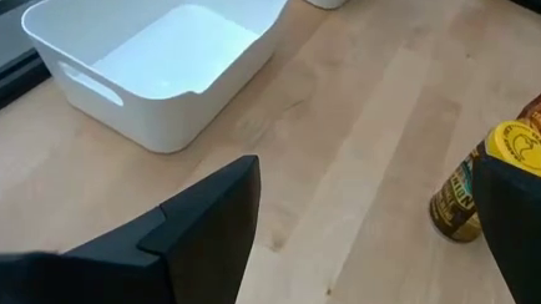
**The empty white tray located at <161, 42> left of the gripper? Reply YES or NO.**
YES

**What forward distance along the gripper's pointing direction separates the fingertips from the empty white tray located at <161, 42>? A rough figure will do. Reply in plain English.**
Along the gripper's pointing direction, the empty white tray located at <161, 42> lies ahead of the fingertips by 12 inches.

